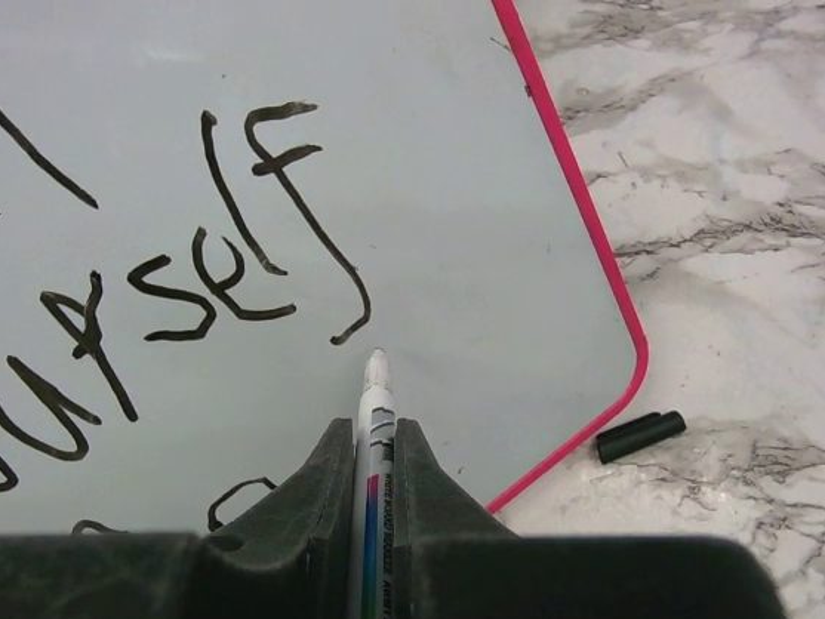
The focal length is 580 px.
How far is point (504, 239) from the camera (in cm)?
20.3
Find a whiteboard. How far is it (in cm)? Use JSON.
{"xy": [254, 132], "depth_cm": 16.3}
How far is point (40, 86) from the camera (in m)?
0.143
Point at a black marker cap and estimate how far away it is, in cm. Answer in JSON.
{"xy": [652, 428], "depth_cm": 26.4}
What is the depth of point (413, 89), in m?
0.174
